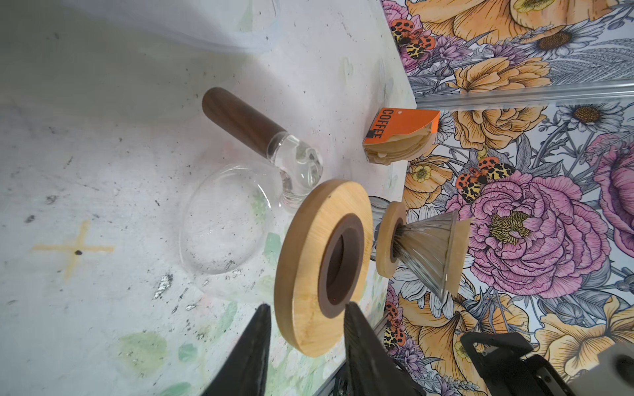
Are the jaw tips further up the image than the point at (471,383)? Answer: Yes
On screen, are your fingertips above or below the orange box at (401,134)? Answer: Below
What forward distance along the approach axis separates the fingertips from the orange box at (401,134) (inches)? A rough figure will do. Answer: 14 inches
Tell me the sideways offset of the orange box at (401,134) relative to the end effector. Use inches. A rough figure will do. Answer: Right: 7 inches
